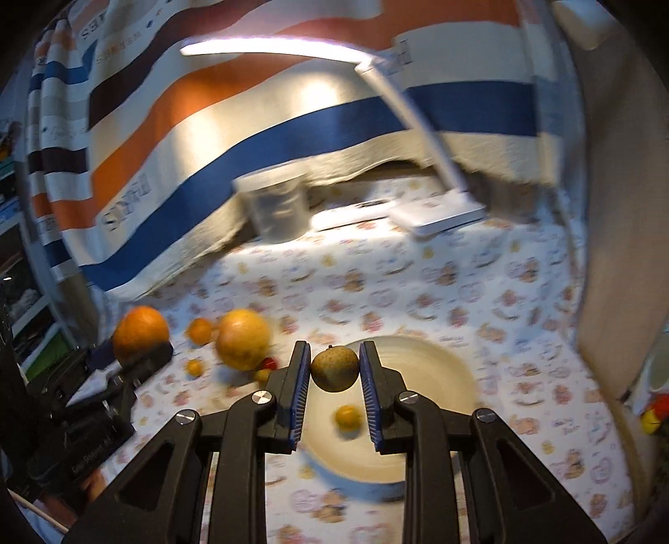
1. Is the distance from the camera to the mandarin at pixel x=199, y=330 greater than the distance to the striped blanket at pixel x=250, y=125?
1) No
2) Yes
2)
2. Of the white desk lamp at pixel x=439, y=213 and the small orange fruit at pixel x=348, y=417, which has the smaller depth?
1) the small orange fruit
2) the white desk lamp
1)
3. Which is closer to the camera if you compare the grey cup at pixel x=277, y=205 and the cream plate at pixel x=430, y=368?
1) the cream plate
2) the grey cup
1)
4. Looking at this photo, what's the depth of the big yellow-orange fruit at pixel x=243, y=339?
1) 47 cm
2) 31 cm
2)
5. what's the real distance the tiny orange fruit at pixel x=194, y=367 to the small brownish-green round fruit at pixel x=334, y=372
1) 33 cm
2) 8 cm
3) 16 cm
1)
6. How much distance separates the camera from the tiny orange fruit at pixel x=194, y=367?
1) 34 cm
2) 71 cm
1)
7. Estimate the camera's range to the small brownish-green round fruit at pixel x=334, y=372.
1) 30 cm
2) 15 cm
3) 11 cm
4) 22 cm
3)
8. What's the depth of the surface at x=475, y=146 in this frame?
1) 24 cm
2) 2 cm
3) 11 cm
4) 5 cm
1)
